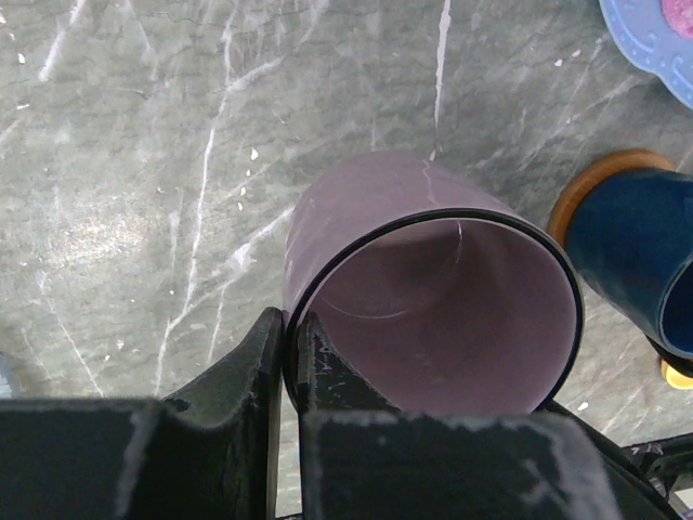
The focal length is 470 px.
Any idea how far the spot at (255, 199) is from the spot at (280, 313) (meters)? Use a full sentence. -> As the crow flies, the spot at (255, 199) to the spot at (280, 313) is 0.135 meters.
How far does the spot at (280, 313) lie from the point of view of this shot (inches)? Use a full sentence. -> Seen from the camera, the spot at (280, 313) lies at a depth of 5.3 inches.
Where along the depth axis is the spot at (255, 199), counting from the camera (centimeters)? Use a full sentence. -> The z-distance from the camera to the spot at (255, 199) is 25.6 centimeters.
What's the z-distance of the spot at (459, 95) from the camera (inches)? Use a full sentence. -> Along the camera's viewing axis, the spot at (459, 95) is 10.2 inches out.
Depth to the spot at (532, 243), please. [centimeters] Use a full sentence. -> Measured from the camera, the spot at (532, 243) is 13.4 centimeters away.
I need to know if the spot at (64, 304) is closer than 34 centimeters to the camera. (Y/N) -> Y
